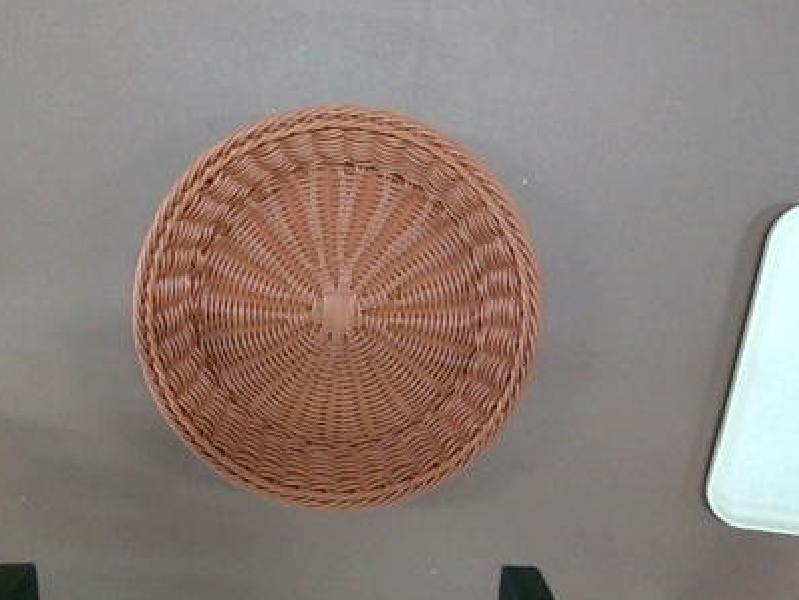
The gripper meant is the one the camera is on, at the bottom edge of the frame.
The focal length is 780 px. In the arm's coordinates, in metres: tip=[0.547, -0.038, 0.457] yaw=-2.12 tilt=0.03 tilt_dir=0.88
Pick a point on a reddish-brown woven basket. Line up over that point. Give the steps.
Reddish-brown woven basket: pixel (339, 284)
Spot straight below the gripper: (330, 301)
Gap right in the image ≈ 0.007 m
Gap up in the image ≈ 0.012 m
Image right, in the arm's axes = (cos(yaw), sin(yaw)) = (cos(-2.12), sin(-2.12)) = (-0.522, -0.853)
Image up, in the arm's axes = (-sin(yaw), cos(yaw)) = (0.853, -0.522)
Move = gap right * image right + gap up * image up = 0.007 * (-0.522, -0.853) + 0.012 * (0.853, -0.522) = (0.007, -0.012) m
Target = tip + move = (0.547, -0.038) + (0.007, -0.012) = (0.554, -0.050) m
Length of the move = sqrt(0.007^2 + (-0.012)^2) = 0.014 m
Lined up to begin with (within 0.02 m)? 0.014 < 0.02, so yes
